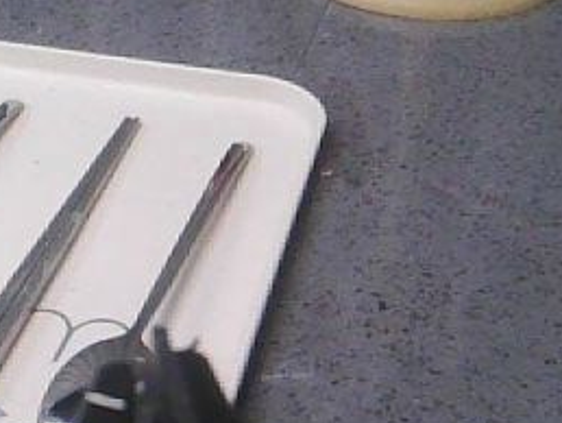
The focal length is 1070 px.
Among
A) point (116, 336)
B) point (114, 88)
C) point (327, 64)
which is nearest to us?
point (116, 336)

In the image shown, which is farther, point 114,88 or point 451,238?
point 114,88

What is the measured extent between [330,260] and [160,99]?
5.12 inches

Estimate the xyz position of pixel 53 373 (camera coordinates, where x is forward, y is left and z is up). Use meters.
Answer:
(0.342, 0.073, -0.052)

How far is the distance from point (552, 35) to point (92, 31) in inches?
9.05

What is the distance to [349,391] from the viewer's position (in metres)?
0.346

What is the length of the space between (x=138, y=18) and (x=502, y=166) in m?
0.208

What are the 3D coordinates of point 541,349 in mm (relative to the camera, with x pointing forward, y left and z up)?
(368, -83, -44)

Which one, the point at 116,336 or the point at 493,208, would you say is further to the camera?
the point at 493,208

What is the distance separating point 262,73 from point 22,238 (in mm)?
164

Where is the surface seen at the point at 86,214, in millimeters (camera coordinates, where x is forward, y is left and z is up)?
(407, 75, -2)

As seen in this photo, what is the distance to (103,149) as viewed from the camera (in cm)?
44.2

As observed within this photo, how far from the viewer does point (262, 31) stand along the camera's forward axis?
547 mm

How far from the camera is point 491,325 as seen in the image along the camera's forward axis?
1.230 feet

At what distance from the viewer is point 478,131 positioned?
18.77 inches

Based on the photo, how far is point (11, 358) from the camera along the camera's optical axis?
1.136 feet

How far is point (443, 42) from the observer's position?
0.543m

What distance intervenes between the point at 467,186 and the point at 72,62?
0.186 m

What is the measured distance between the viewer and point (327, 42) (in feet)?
1.768

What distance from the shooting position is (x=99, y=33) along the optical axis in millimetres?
539

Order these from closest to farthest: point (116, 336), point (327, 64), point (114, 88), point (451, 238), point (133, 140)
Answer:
point (116, 336), point (451, 238), point (133, 140), point (114, 88), point (327, 64)

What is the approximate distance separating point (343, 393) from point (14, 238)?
13.7 centimetres
